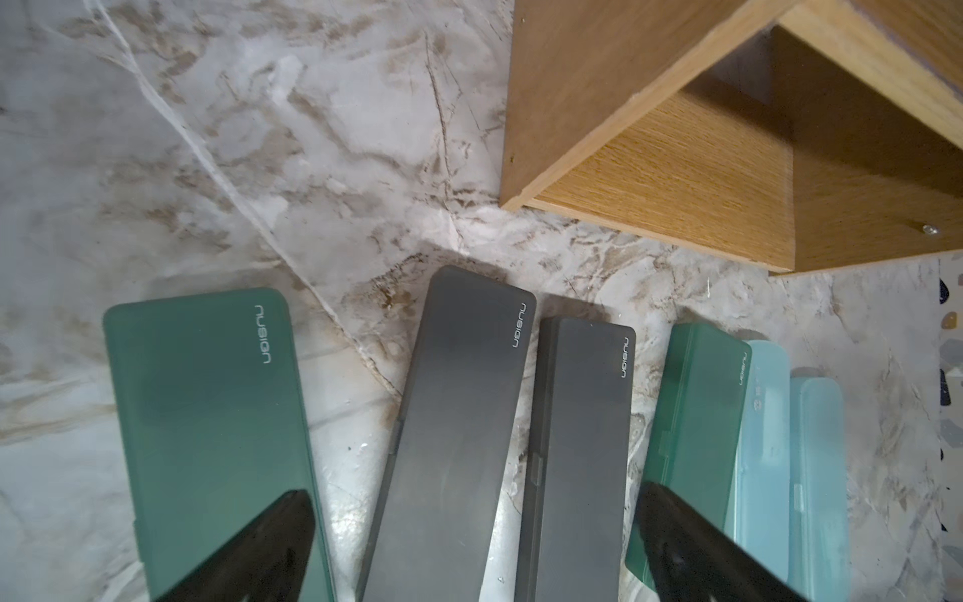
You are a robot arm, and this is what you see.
The forward distance from the fingertips along the approach axis to the green case @ (202, 354) is 7 cm.
I need to move sideways to line up with the green case @ (202, 354), and the move is 13 cm left.
